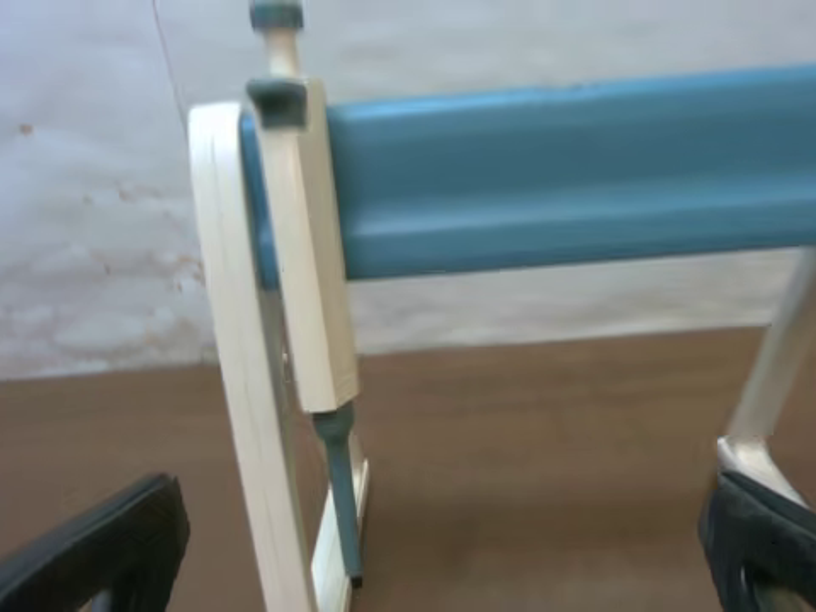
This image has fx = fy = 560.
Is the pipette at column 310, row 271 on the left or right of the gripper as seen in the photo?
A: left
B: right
A
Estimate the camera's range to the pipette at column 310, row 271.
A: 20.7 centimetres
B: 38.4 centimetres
A
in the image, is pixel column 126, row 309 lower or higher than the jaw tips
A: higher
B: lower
A
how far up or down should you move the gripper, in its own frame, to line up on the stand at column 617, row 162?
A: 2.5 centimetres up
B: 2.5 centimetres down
A
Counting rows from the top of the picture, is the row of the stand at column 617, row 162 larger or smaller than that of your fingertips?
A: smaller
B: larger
A
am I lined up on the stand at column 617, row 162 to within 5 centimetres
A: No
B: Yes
A
